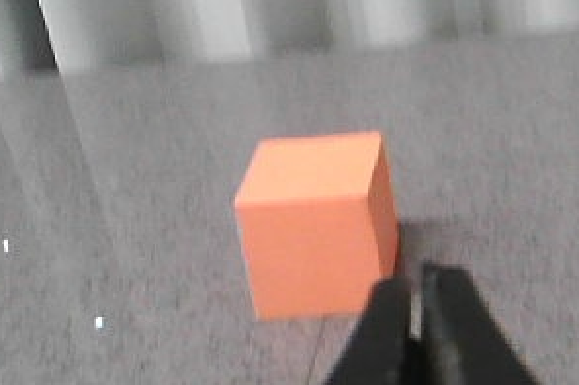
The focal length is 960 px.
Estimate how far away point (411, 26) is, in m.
0.751
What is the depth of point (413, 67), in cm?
70.0
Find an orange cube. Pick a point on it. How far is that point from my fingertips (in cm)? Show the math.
Where the fingertips would meet: at (429, 345), depth ≈ 11.7 cm
Orange cube: at (315, 225), depth ≈ 41.9 cm
Forward = object depth − fingertip depth = 41.9 − 11.7 = 30.2 cm
Right of the fingertips ≈ -4.2 cm
Down from the fingertips ≈ 3.1 cm
Straight-line distance = √(forward² + right² + down²) = √(30.2² + (-4.2)² + 3.1²) = 30.6 cm
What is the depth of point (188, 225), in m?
0.529
